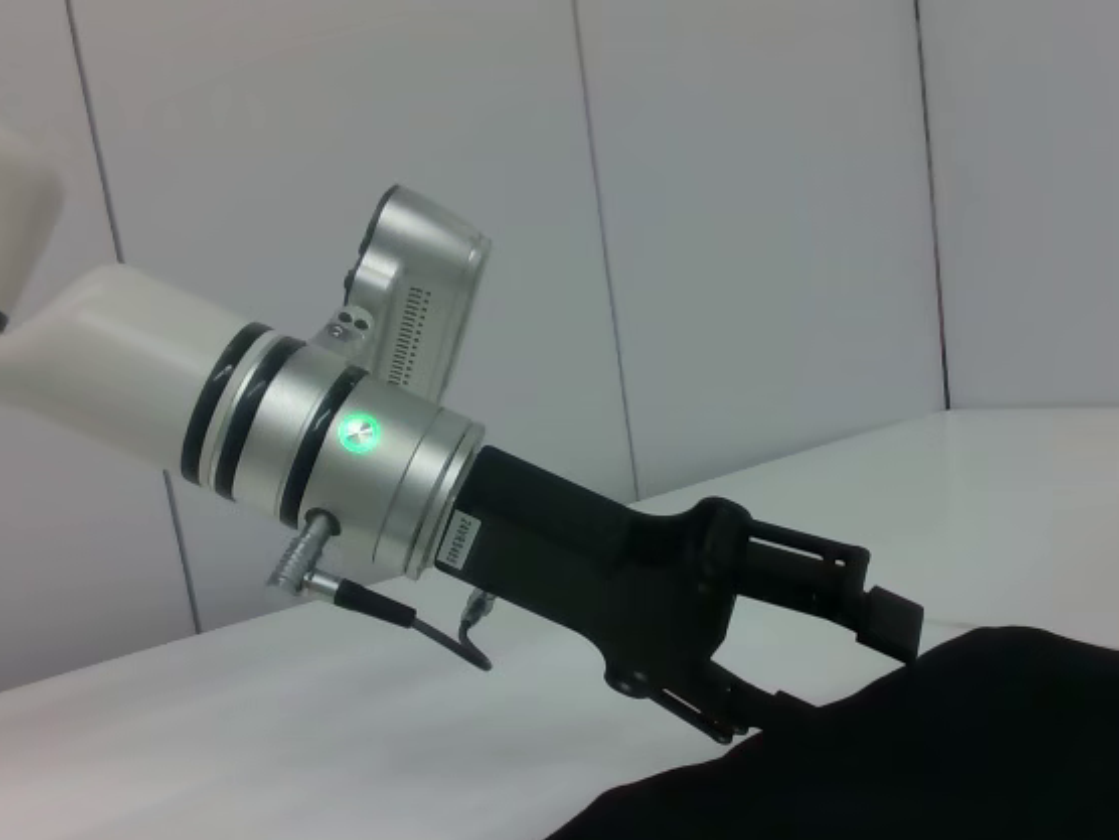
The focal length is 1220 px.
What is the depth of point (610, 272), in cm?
102.6
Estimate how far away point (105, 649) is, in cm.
80.3
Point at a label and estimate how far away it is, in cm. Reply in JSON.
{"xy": [463, 528], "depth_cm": 42.0}
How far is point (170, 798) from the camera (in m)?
0.510
